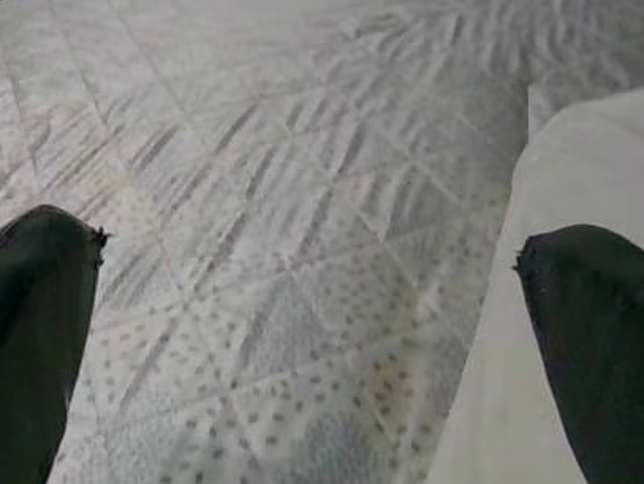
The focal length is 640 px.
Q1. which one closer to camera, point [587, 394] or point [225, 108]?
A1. point [587, 394]

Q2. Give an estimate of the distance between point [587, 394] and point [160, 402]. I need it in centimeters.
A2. 43.6

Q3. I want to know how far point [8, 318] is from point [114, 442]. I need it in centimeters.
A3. 43.4

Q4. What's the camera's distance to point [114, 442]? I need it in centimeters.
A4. 46.0

